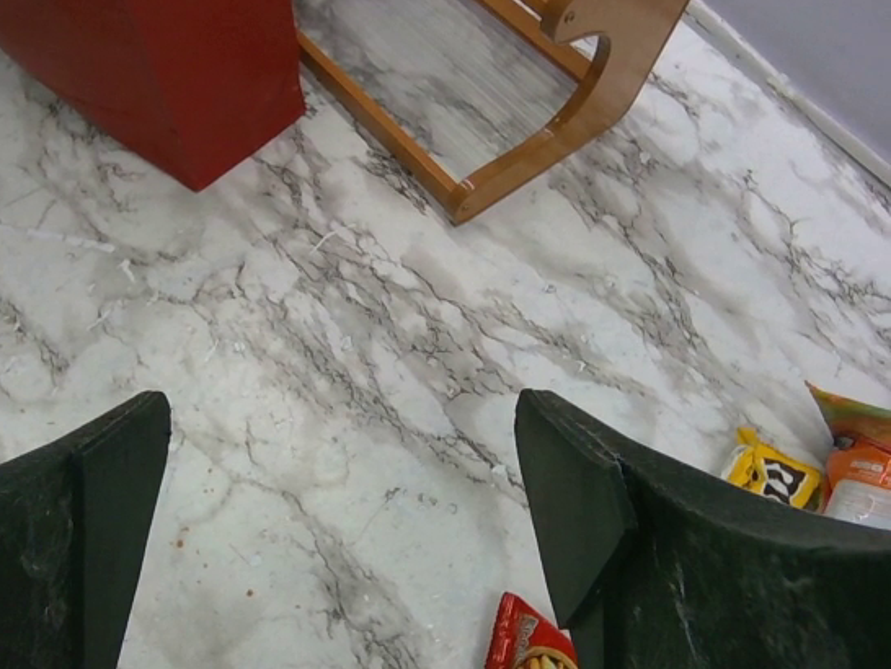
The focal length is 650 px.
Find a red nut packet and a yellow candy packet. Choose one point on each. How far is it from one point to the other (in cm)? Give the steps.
Red nut packet: pixel (529, 666), depth ≈ 30.4 cm
Yellow candy packet: pixel (758, 467), depth ≈ 37.1 cm
Difference in the image plane ≈ 17.0 cm
Depth difference = 37.1 − 30.4 = 6.7 cm
Straight-line distance = √(difference in the image plane² + depth difference²) = √(17.0² + 6.7²) = 18.3 cm
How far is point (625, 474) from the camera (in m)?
0.092
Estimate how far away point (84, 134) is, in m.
0.480
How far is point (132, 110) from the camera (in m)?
0.418
